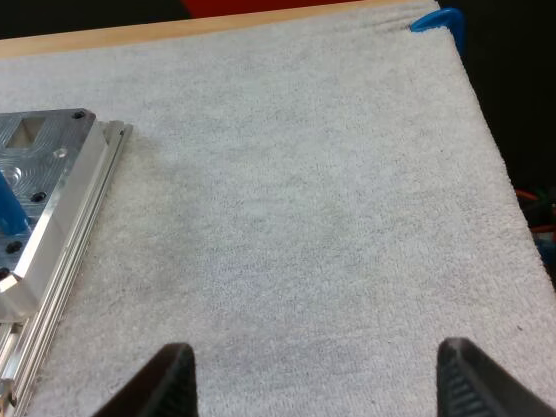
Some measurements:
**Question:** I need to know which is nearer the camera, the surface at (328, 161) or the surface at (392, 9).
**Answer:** The surface at (328, 161) sits closer.

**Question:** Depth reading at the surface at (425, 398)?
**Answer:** It's roughly 34.5 centimetres from the lens.

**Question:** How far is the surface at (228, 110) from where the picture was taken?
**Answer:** The surface at (228, 110) sits about 57.8 centimetres away.

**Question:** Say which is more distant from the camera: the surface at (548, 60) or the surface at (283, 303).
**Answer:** It's the surface at (548, 60).

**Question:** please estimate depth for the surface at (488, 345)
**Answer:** Maybe 36.3 centimetres.

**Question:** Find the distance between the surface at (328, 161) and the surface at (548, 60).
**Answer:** Approximately 74.6 centimetres.

